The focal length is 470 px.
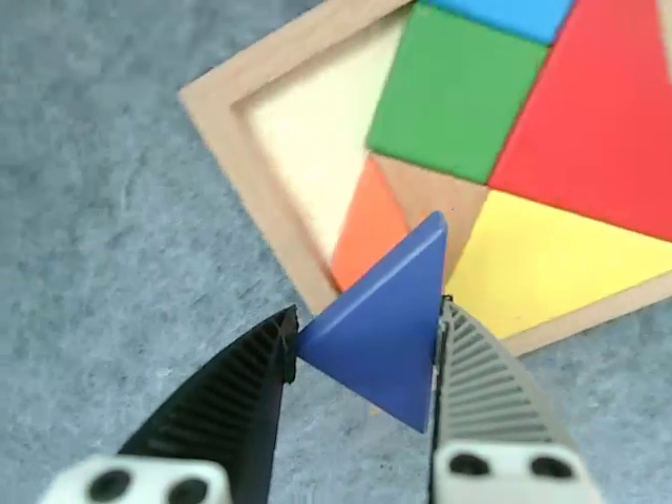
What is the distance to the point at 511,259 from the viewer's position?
14.1 cm

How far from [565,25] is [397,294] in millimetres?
77

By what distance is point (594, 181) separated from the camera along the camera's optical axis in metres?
0.130

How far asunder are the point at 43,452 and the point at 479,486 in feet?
0.622

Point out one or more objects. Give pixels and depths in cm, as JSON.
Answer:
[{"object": "green square", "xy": [457, 89], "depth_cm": 12.0}, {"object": "red triangle", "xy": [603, 146], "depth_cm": 12.6}, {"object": "yellow triangle", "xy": [558, 264], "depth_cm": 14.0}, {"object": "orange triangle", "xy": [369, 227], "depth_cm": 13.9}, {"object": "square wooden tray", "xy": [216, 101], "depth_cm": 12.6}, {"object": "dark blue triangle", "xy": [383, 327], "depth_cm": 12.4}]

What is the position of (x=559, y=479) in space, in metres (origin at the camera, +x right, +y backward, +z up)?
(0.034, -0.071, -0.034)

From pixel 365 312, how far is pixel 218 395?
4.4 centimetres

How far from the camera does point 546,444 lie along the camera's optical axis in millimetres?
78

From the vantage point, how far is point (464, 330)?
0.113m

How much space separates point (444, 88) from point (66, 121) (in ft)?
0.348

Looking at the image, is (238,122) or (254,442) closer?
(254,442)

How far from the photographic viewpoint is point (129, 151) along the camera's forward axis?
0.458ft

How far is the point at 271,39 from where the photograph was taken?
0.397 feet

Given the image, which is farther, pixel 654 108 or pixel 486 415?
pixel 654 108

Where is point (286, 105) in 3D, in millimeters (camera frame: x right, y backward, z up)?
(-13, -130, 40)

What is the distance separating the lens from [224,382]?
3.86 inches

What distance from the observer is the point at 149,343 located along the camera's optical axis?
168 mm

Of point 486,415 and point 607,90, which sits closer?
point 486,415
